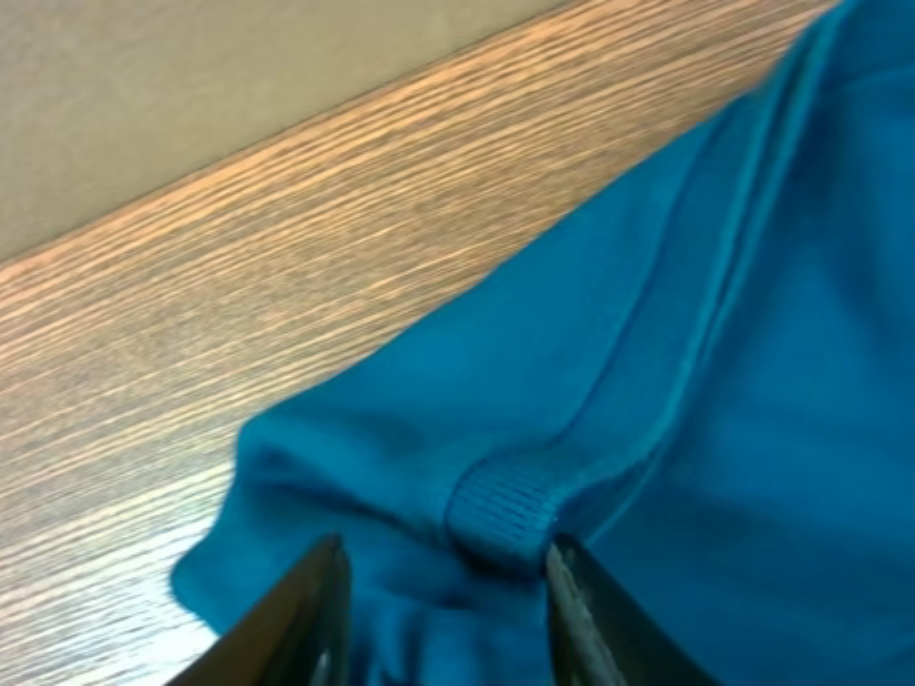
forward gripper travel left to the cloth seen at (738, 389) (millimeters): 42
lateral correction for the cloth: right
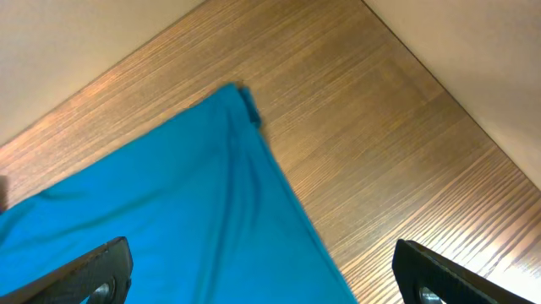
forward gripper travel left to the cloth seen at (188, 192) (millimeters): 303
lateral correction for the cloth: left
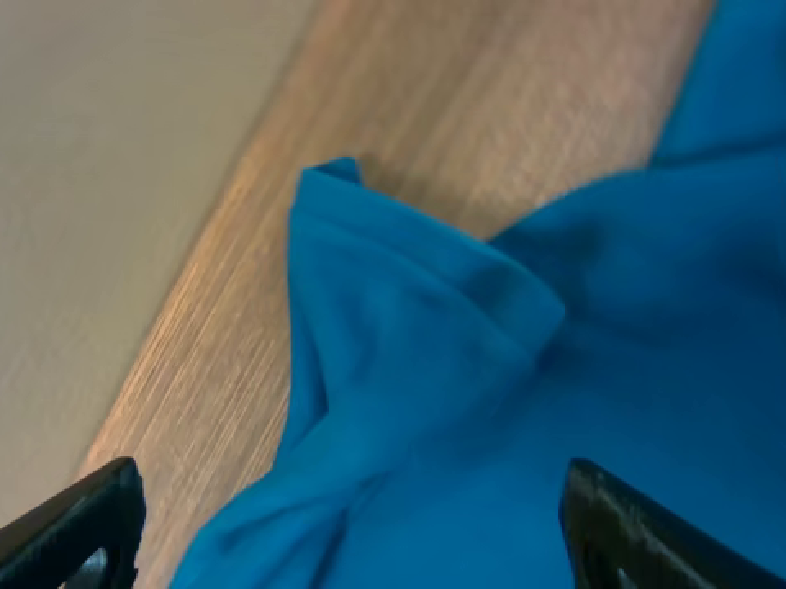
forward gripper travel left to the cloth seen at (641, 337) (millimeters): 75
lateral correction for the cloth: right
